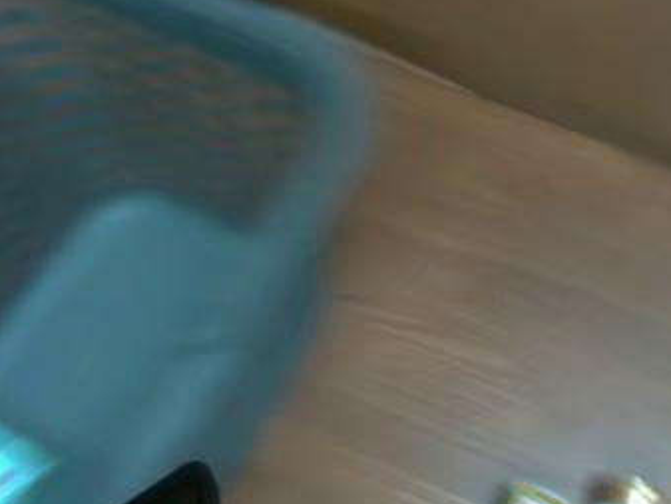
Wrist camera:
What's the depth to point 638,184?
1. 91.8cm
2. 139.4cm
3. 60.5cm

3. 60.5cm

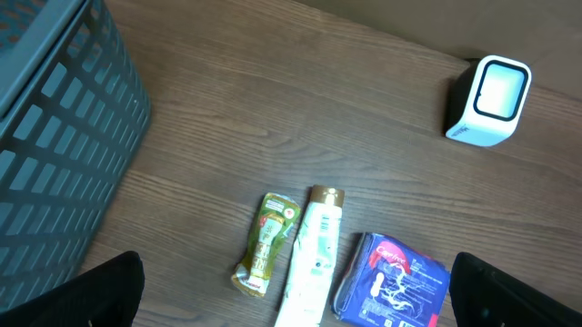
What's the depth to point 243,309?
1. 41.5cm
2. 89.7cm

1. 41.5cm

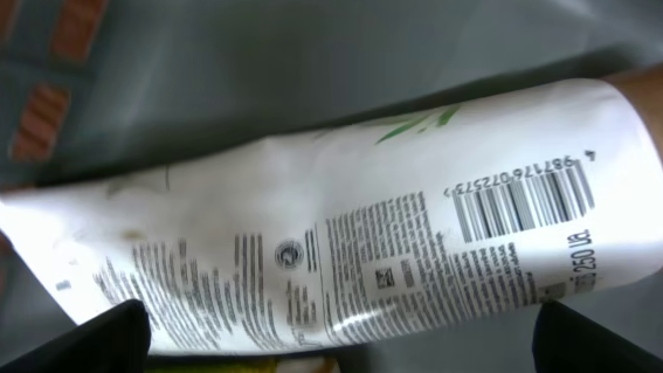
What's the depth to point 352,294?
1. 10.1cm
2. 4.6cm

1. 10.1cm

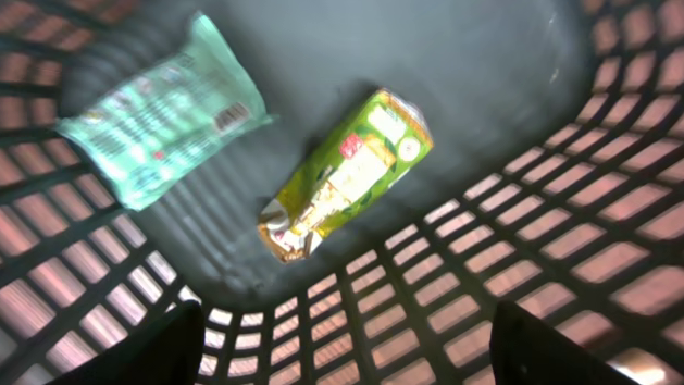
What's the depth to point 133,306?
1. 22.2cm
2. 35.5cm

1. 22.2cm

